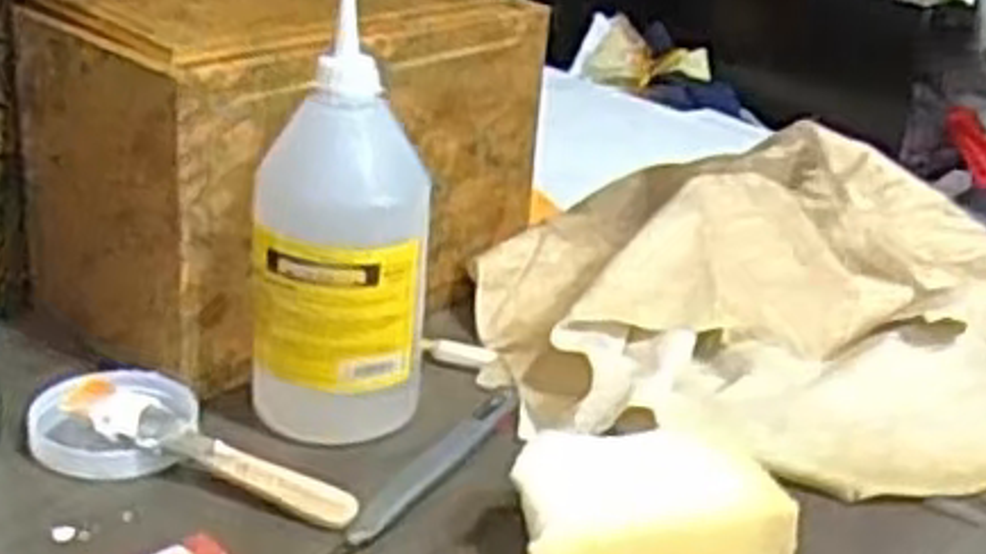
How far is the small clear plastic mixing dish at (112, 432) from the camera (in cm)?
61.4
